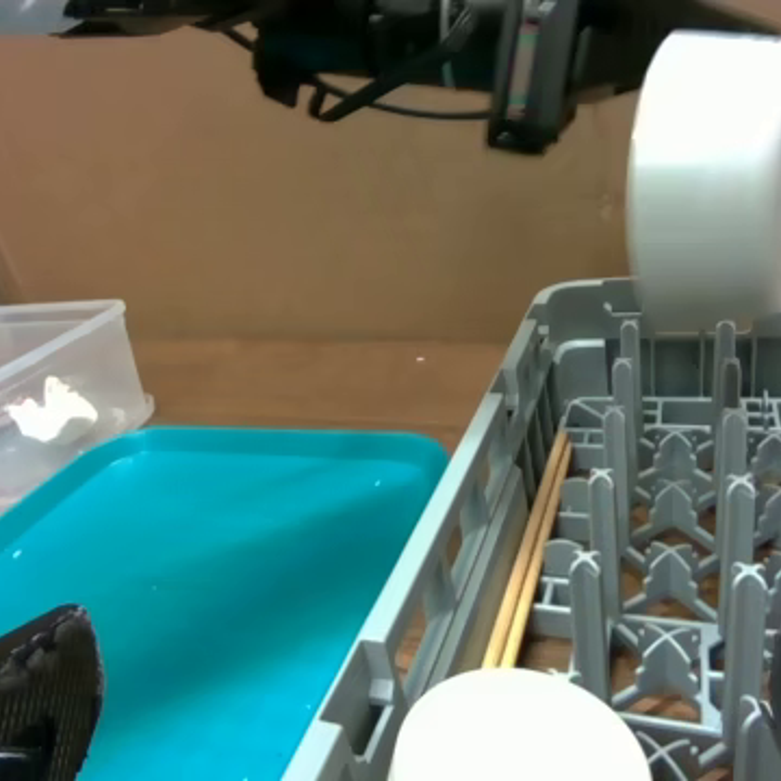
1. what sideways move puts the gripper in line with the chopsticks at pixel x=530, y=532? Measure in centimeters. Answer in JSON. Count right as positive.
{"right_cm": 5}
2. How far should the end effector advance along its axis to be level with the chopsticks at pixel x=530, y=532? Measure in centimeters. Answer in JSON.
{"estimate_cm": 22}
